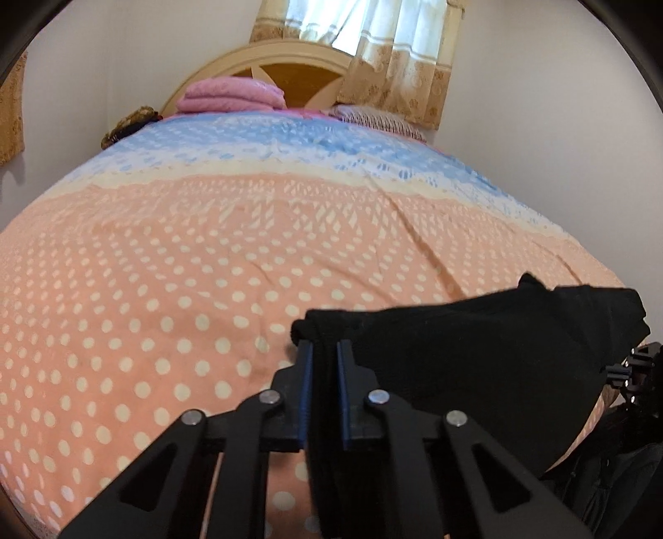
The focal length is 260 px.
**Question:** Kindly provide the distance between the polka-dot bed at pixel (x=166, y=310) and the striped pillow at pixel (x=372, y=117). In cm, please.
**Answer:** 159.7 centimeters

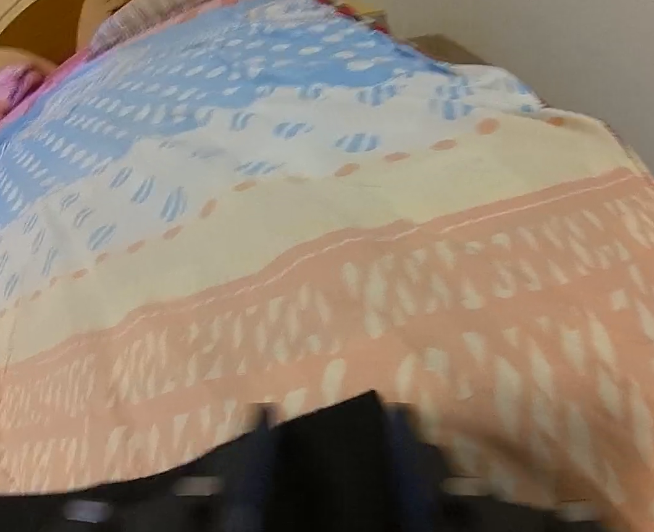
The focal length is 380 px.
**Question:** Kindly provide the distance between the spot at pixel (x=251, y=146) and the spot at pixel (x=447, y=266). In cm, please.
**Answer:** 18.6 centimeters

